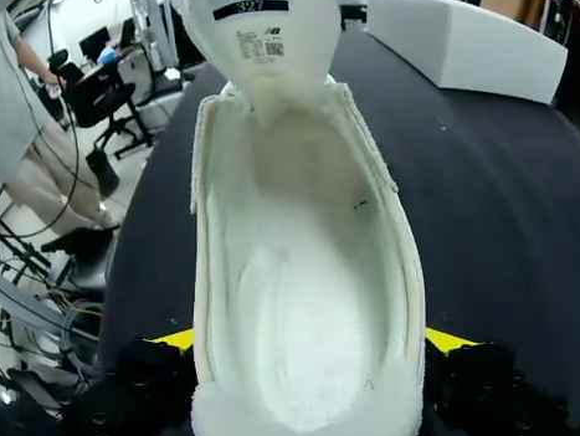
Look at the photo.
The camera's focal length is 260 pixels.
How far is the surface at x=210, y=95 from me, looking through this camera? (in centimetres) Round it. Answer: Looks like 37 centimetres.
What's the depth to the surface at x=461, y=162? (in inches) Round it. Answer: The camera is 8 inches from the surface at x=461, y=162.
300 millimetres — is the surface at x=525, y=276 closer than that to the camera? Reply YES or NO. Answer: YES
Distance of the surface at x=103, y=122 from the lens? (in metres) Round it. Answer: It's 2.04 metres away.
